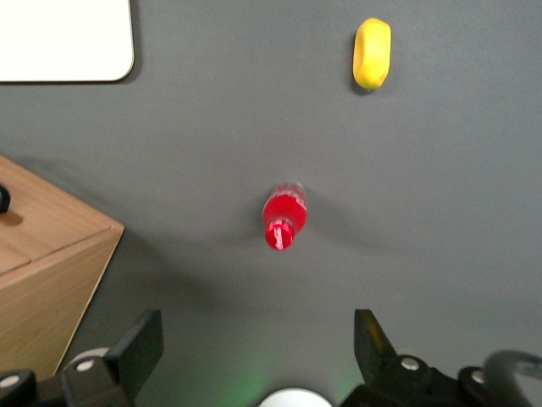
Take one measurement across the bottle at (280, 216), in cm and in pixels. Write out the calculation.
Actual span ~ 5.1 cm
Opposite edges: (262, 216), (306, 216)
Span in pixels = 306 - 262 = 44 px
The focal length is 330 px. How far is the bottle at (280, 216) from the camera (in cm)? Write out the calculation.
Depth = focal length * actual span / span in pixels = 330 * 5.1 / 44 = 38.2 cm
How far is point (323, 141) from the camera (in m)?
0.468
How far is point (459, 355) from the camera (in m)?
0.523
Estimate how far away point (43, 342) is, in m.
0.451
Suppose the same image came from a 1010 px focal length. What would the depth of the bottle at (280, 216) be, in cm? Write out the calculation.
Depth = focal length * actual span / span in pixels = 1010 * 5.1 / 44 = 117.1 cm
